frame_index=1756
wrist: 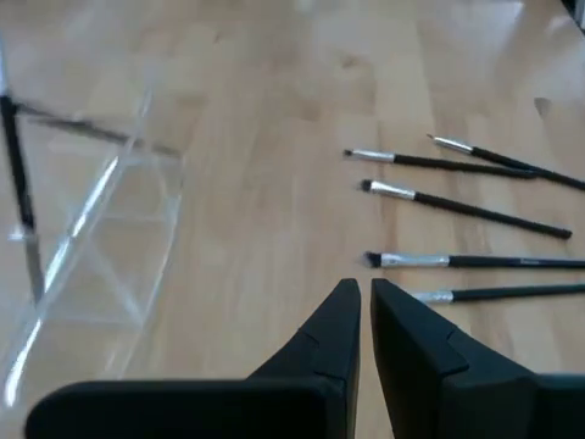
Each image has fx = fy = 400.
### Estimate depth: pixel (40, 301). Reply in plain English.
In this image, the depth of pixel (40, 301) is roughly 223mm.

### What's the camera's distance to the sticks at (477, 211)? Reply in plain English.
The sticks at (477, 211) lies at roughly 262mm from the camera.

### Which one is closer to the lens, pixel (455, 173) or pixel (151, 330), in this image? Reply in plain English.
Between pixel (455, 173) and pixel (151, 330), the lens is nearest to pixel (151, 330).

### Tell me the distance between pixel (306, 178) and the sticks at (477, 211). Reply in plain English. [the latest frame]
Between pixel (306, 178) and the sticks at (477, 211), the distance is 121mm.

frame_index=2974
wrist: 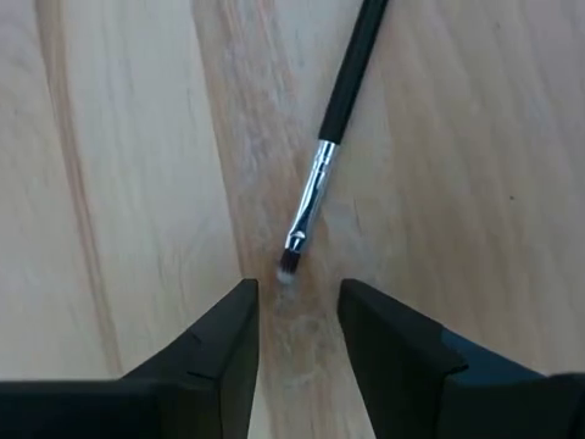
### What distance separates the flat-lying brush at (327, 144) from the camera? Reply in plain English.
From the lens, the flat-lying brush at (327, 144) is about 100mm away.

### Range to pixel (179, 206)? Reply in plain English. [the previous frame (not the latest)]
Pixel (179, 206) appears at a camera distance of 267mm.

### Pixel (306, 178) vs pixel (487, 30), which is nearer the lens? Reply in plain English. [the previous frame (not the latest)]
Between pixel (487, 30) and pixel (306, 178), the nearer to the camera turns out to be pixel (306, 178).

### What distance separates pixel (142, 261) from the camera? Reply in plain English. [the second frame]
Pixel (142, 261) appears at a camera distance of 105mm.

